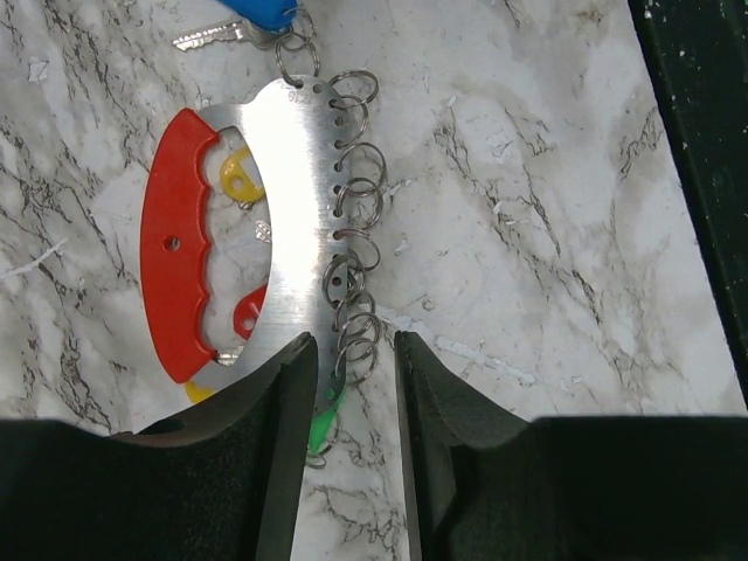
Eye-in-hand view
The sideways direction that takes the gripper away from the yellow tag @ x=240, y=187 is right.
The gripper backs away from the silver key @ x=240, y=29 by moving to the right.
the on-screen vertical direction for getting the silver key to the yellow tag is down
